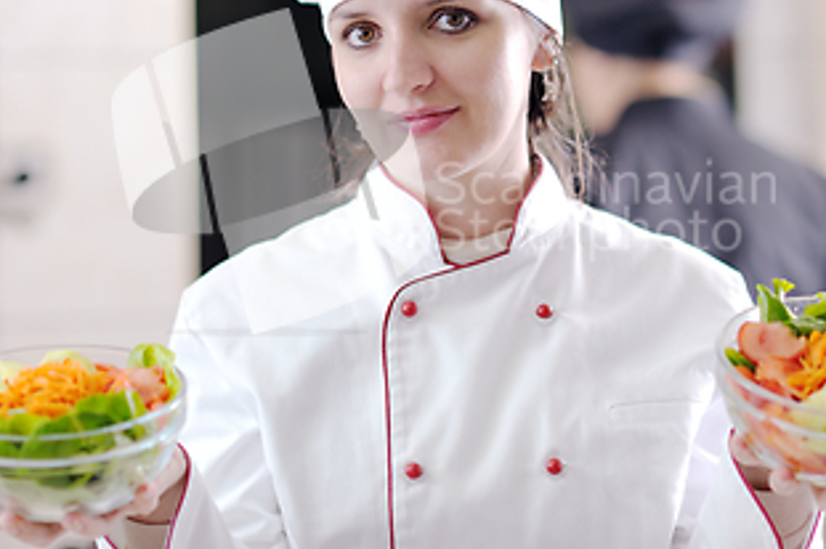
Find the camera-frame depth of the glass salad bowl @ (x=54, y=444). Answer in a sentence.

The estimated depth of the glass salad bowl @ (x=54, y=444) from the camera is 1.06 meters.

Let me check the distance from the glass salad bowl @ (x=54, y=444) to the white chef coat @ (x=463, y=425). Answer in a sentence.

The segment joining the glass salad bowl @ (x=54, y=444) and the white chef coat @ (x=463, y=425) has a length of 0.42 meters.

